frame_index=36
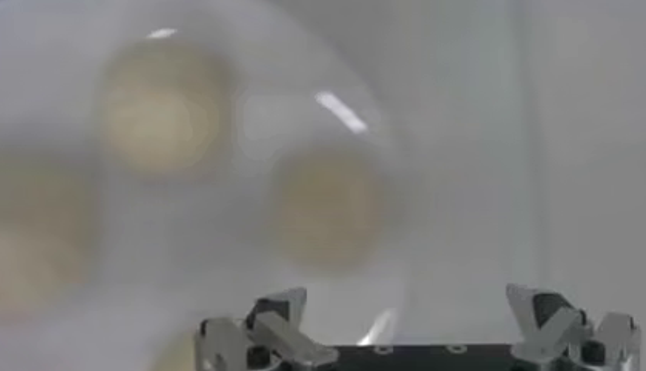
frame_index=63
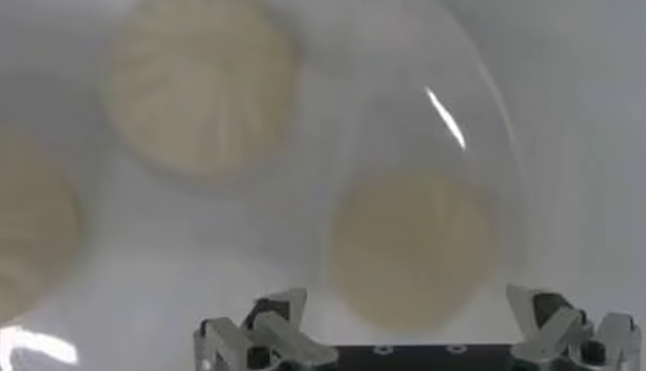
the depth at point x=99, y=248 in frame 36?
0.328m
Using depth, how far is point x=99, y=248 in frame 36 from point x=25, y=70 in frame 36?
0.114m
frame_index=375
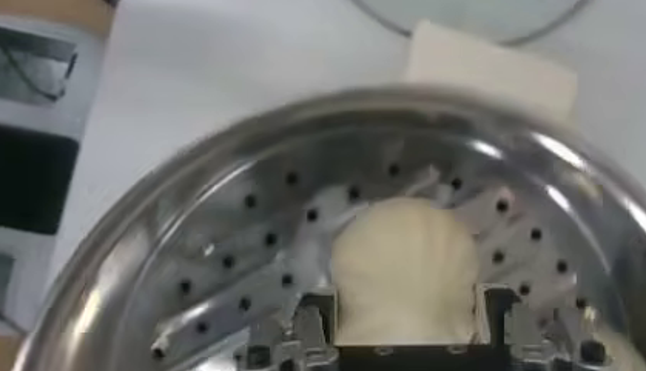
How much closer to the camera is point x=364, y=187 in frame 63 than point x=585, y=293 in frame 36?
0.137m
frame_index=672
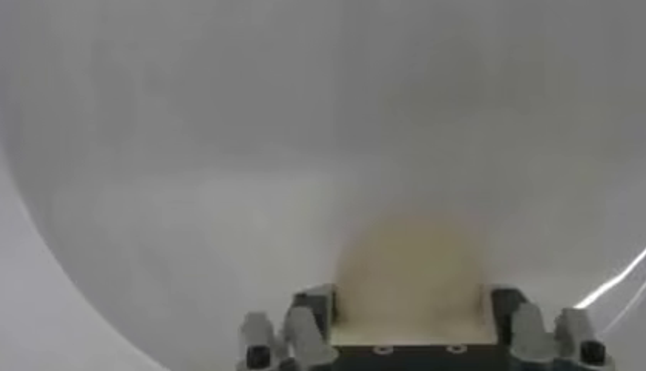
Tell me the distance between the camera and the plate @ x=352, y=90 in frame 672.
0.229m
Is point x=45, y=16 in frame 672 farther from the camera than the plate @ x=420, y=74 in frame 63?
no
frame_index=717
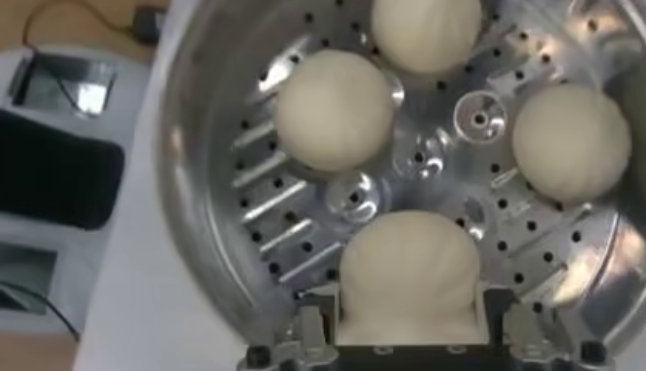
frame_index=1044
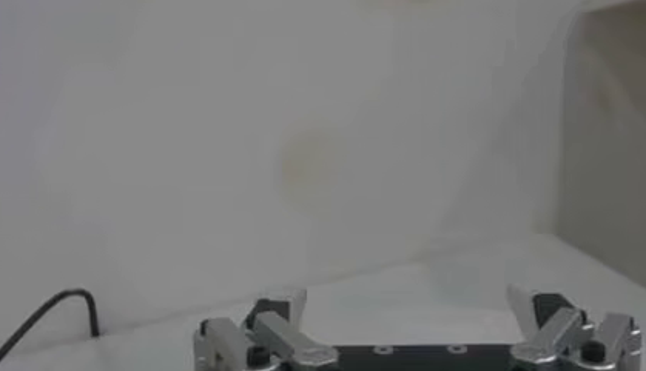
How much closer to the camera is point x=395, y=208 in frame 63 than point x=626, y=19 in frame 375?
0.145m
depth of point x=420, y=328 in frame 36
0.415m
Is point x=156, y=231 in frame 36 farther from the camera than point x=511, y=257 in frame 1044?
no
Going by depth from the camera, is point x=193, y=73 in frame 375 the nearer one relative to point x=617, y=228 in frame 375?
no
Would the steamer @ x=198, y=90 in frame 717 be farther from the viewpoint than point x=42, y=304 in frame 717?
no
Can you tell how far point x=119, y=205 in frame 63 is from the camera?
0.235m
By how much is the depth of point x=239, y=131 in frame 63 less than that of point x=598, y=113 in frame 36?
0.143m
